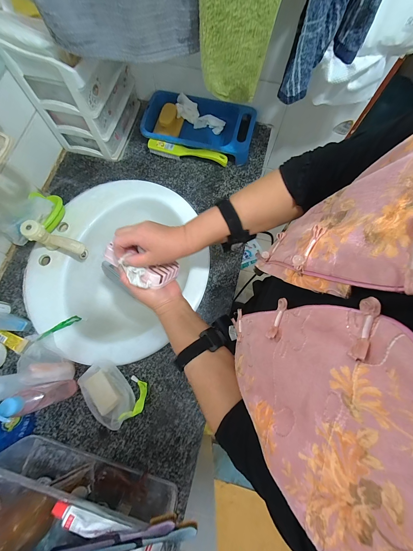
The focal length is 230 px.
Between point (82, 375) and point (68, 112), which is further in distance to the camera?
point (68, 112)

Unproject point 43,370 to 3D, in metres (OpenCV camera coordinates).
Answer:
(-0.335, 0.195, 0.477)

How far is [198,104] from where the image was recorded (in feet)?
2.345

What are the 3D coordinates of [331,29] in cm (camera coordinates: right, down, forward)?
(18.1, -35.5, 33.5)

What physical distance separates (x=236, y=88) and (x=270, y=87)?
307 mm

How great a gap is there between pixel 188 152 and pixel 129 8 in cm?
32.8

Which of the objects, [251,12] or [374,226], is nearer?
[374,226]

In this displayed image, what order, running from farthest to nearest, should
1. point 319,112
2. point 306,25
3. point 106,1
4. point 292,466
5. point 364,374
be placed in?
point 319,112 > point 106,1 > point 306,25 > point 292,466 > point 364,374

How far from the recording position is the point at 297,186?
0.315 metres

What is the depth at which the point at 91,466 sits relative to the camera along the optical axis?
461 millimetres

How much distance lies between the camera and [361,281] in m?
0.167

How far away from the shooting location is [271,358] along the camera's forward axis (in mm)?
222

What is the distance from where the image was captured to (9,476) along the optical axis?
1.137 ft

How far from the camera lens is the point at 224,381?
0.327 meters

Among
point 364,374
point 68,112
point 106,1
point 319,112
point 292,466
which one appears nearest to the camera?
point 364,374

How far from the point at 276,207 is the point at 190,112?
0.581m

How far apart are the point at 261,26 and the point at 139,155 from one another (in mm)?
469

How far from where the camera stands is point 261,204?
13.24 inches

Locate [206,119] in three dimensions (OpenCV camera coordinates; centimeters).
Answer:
(-0.1, -48.8, 72.2)

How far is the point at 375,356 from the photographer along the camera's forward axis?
0.141 m

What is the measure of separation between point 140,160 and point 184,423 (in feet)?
2.327

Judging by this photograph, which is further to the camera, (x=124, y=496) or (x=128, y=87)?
(x=128, y=87)

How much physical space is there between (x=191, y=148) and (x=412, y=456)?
0.735 m
